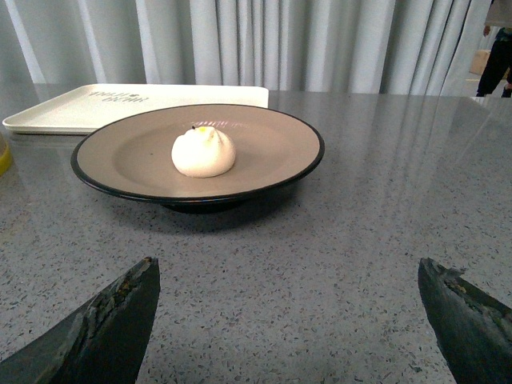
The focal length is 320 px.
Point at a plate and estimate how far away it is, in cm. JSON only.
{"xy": [123, 160], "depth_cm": 30.2}
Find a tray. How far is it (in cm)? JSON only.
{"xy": [84, 110], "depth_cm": 54.3}
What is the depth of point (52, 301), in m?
0.20
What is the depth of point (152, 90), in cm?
65.7
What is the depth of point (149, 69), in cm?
69.4
